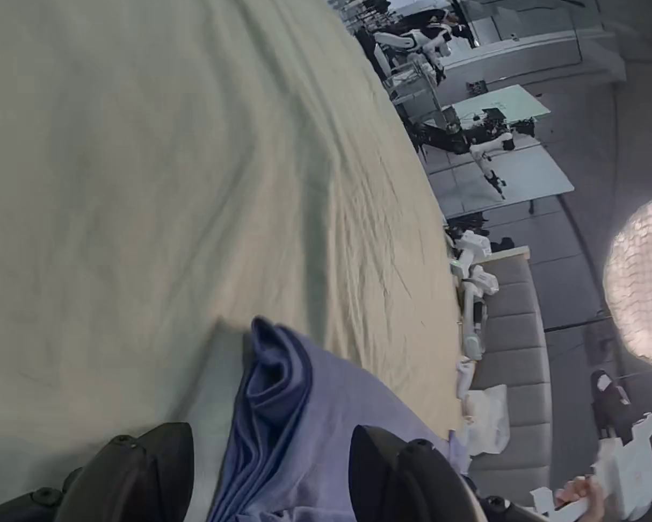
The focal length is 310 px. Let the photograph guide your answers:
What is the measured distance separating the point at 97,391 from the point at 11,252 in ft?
0.15

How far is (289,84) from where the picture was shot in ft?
0.73

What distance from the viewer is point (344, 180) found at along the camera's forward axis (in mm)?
266

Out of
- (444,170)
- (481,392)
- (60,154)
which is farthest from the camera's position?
(444,170)

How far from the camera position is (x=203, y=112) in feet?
0.42

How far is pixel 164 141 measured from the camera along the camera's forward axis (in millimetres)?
106

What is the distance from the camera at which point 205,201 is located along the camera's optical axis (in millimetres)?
119

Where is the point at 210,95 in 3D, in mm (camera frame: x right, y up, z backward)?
(-56, 88, -137)

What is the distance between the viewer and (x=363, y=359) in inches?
8.76

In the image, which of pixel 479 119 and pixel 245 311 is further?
pixel 479 119

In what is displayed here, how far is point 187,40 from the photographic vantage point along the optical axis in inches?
5.13

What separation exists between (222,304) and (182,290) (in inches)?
0.79

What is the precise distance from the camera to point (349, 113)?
35.3 centimetres

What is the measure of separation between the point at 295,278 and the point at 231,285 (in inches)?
1.93

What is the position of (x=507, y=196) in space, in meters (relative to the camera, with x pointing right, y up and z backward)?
(1.846, 0.687, -2.745)

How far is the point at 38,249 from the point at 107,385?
4.5cm

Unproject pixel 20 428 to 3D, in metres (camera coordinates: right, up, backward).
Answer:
(-0.075, -0.040, -0.040)

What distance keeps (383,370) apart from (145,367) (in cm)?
22.1

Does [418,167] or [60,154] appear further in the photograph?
[418,167]

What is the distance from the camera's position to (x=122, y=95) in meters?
0.09

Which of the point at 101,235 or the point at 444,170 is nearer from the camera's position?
the point at 101,235

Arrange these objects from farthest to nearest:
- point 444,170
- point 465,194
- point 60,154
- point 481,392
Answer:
1. point 444,170
2. point 465,194
3. point 481,392
4. point 60,154

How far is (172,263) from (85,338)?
0.04m
